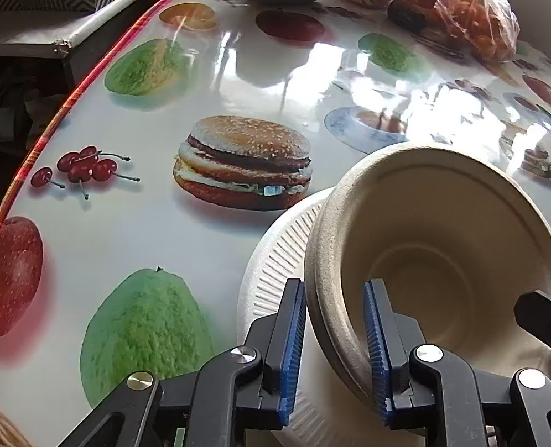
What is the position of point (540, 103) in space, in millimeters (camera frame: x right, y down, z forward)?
(403, -184, 383)

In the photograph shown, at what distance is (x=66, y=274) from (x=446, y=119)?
345 mm

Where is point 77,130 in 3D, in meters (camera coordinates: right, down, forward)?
(-0.155, -0.067, 0.223)

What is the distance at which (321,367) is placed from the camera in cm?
14.9

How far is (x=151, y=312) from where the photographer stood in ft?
0.559

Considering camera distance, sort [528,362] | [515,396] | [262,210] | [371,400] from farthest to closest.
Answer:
[262,210], [528,362], [371,400], [515,396]

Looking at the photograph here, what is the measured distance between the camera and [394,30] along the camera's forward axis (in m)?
0.392

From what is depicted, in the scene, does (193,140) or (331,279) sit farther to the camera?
(193,140)

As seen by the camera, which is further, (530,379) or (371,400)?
(371,400)

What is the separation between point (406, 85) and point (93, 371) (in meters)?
0.363

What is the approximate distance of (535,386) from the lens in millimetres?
54

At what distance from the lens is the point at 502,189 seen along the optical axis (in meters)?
0.145

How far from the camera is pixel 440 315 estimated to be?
0.518 feet

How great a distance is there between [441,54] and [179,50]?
0.340 metres

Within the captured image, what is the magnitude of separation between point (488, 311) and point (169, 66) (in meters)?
0.308

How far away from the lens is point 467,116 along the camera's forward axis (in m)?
0.307

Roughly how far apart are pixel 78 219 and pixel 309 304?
0.160 m

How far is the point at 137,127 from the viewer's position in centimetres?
23.3

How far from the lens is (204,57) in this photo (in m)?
0.287

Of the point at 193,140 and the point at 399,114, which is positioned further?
the point at 399,114

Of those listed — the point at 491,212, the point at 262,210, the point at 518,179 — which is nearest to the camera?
the point at 491,212

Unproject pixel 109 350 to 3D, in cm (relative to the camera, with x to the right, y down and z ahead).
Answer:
(-9.0, 6.6, 15.6)

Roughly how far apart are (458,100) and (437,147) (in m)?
0.238
